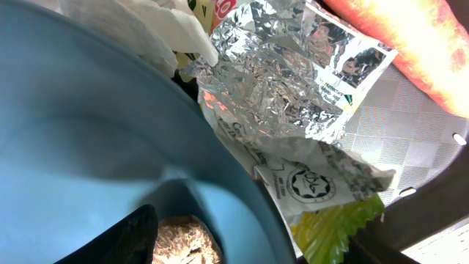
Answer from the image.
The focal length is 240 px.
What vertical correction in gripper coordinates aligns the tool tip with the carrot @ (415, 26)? The gripper should go 0.070 m up.
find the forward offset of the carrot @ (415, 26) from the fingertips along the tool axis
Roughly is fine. 1 centimetre from the fingertips.
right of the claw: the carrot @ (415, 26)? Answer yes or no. Yes.
